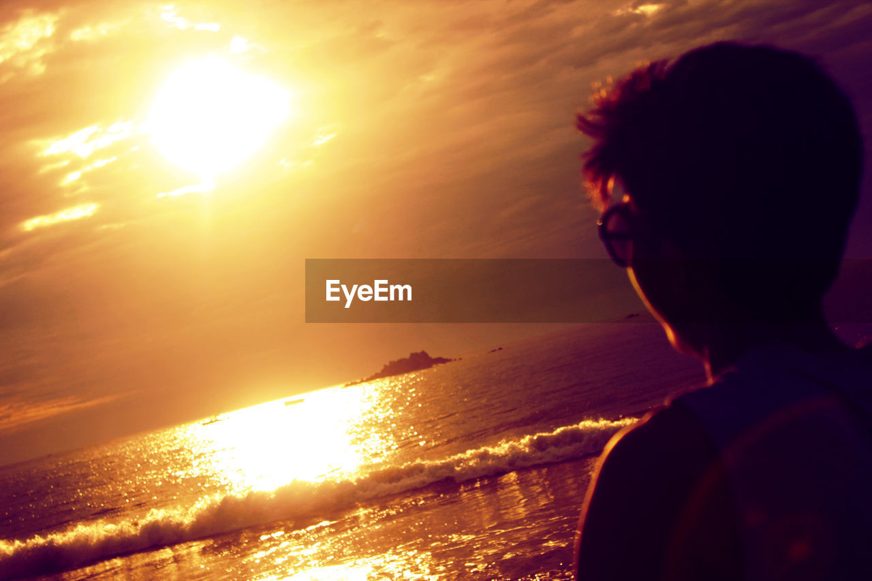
In this image, the depth of the eyeglasses located at (617, 233) is roughly 666 mm.
